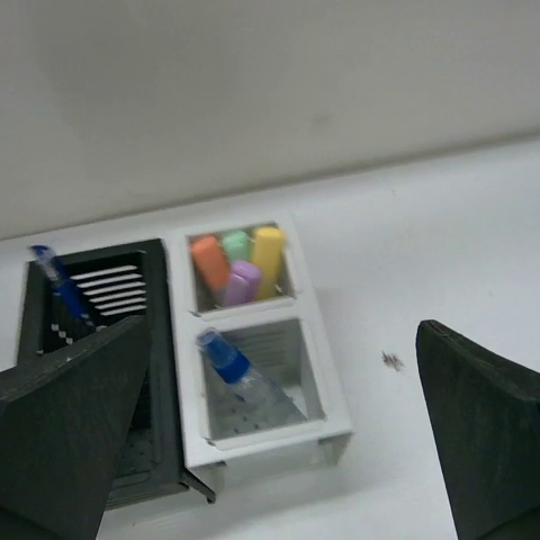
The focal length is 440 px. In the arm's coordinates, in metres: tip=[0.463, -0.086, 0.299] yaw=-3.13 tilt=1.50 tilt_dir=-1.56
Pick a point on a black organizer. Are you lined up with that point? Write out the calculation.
Black organizer: pixel (119, 280)
Going straight down, the gripper lands at: (289, 445)
Error right in the picture ≈ -0.147 m
Error up in the picture ≈ 0.141 m
Picture right, in the arm's axes = (cos(yaw), sin(yaw)) = (cos(-3.13), sin(-3.13)) = (-1.000, -0.012)
Picture up, in the arm's axes = (-sin(yaw), cos(yaw)) = (0.012, -1.000)
Move = error right × picture right + error up × picture up = -0.147 × (-1.000, -0.012) + 0.141 × (0.012, -1.000) = (0.149, -0.139) m
Goal = tip + move = (0.463, -0.086) + (0.149, -0.139) = (0.612, -0.225) m
Length of the move = √(0.149² + (-0.139)²) = 0.204 m
Lined up (within 0.02 m)? 0.204 ≥ 0.02, so no
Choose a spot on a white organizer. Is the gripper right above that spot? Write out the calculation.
White organizer: pixel (280, 332)
Going straight down, the gripper lands at: (289, 445)
Error right in the picture ≈ -0.008 m
Error up in the picture ≈ 0.085 m
Picture right, in the arm's axes = (cos(yaw), sin(yaw)) = (cos(-3.13), sin(-3.13)) = (-1.000, -0.012)
Picture up, in the arm's axes = (-sin(yaw), cos(yaw)) = (0.012, -1.000)
Move = error right × picture right + error up × picture up = -0.008 × (-1.000, -0.012) + 0.085 × (0.012, -1.000) = (0.009, -0.085) m
Goal = tip + move = (0.463, -0.086) + (0.009, -0.085) = (0.472, -0.171) m
Length of the move = √(0.009² + (-0.085)²) = 0.085 m
Lined up (within 0.02 m)? 0.085 ≥ 0.02, so no
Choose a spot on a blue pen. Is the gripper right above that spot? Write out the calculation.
Blue pen: pixel (65, 287)
Going straight down, the gripper lands at: (289, 445)
Error right in the picture ≈ -0.177 m
Error up in the picture ≈ 0.117 m
Picture right, in the arm's axes = (cos(yaw), sin(yaw)) = (cos(-3.13), sin(-3.13)) = (-1.000, -0.012)
Picture up, in the arm's axes = (-sin(yaw), cos(yaw)) = (0.012, -1.000)
Move = error right × picture right + error up × picture up = -0.177 × (-1.000, -0.012) + 0.117 × (0.012, -1.000) = (0.178, -0.115) m
Goal = tip + move = (0.463, -0.086) + (0.178, -0.115) = (0.641, -0.201) m
Length of the move = √(0.178² + (-0.115)²) = 0.212 m
Lined up (within 0.02 m)? 0.212 ≥ 0.02, so no
